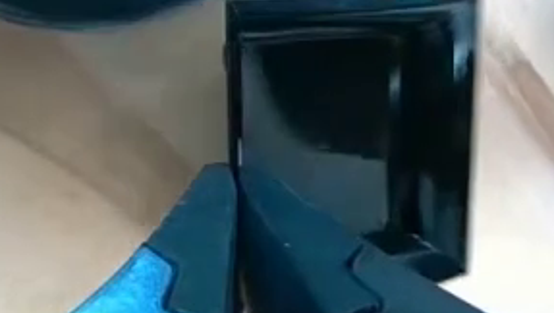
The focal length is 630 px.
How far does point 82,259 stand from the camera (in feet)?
0.397

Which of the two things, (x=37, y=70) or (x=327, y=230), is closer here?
(x=327, y=230)

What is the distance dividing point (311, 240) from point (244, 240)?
0.056 feet

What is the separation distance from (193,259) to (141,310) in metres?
0.012

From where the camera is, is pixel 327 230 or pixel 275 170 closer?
pixel 327 230

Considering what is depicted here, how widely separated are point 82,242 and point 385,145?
0.223 feet

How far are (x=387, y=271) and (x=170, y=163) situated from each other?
64 millimetres

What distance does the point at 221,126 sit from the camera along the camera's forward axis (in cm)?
12.9

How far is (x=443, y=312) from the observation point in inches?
2.56

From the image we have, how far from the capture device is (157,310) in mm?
61

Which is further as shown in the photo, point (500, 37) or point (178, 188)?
point (500, 37)

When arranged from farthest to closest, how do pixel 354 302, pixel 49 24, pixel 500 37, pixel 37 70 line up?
pixel 500 37 > pixel 37 70 > pixel 49 24 > pixel 354 302

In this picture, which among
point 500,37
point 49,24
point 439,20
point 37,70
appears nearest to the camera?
point 49,24

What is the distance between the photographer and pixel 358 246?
0.078 meters

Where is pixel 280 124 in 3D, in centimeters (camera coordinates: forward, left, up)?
(13.1, 0.0, 0.7)

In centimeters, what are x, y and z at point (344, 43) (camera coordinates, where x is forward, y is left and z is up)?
(13.2, -1.4, 2.4)

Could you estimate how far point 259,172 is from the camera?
0.335ft

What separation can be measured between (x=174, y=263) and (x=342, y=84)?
7.4 centimetres

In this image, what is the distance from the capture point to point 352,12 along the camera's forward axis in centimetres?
11.9

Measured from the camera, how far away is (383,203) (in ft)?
0.482

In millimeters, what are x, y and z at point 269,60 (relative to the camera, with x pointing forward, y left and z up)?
(127, 2, 19)

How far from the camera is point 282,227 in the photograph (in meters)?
0.082
